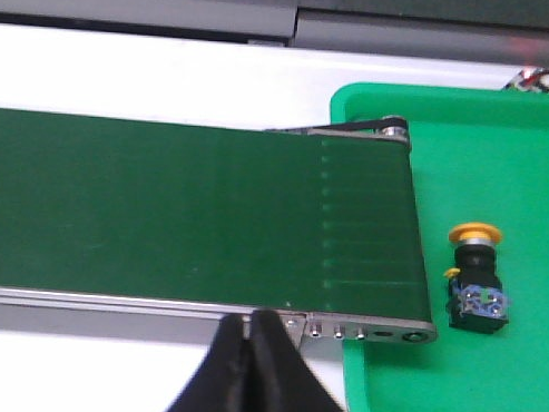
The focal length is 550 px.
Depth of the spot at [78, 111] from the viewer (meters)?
Looks like 0.502 metres.
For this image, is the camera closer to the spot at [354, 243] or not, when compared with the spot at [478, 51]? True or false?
True
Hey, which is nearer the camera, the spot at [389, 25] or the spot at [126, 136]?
the spot at [126, 136]
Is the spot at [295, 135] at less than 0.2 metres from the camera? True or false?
False
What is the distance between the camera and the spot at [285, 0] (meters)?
Roughly 0.530 metres from the viewpoint.
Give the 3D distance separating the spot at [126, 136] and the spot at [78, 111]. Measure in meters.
They're about 0.128 metres apart.
